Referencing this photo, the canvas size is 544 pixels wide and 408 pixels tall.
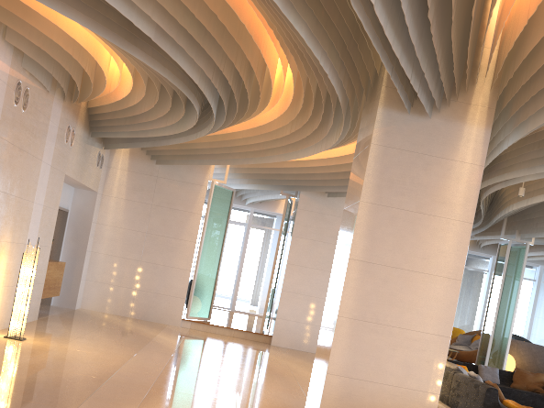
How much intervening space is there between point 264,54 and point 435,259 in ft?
9.73

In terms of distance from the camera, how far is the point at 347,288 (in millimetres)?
8635

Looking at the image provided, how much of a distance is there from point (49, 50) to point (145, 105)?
9.81ft

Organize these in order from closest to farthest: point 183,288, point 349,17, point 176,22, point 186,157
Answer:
point 349,17 < point 176,22 < point 186,157 < point 183,288

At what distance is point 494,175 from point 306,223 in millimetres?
6782

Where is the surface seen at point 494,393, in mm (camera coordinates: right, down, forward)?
(3101, 2646, 11162)

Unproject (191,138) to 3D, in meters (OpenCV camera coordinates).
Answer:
(-1.35, -1.08, 13.74)

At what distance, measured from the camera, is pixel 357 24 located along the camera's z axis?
7704 mm

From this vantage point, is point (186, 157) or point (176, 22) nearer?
point (176, 22)

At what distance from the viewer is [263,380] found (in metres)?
11.9

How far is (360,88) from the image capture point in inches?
372

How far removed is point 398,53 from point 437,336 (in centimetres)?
329

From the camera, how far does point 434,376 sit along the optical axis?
8.61 m

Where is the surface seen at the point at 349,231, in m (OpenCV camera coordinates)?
(0.86, 0.31, 9.06)

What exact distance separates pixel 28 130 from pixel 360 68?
17.4ft

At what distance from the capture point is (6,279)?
11723 millimetres

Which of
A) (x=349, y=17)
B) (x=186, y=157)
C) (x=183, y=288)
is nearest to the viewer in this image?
(x=349, y=17)

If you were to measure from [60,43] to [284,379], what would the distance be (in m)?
5.88

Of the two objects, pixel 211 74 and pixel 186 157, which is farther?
pixel 186 157

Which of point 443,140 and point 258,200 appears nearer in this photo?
point 443,140

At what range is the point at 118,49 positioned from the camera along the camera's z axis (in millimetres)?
9957

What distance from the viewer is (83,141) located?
1536cm

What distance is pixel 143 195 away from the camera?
1845 cm
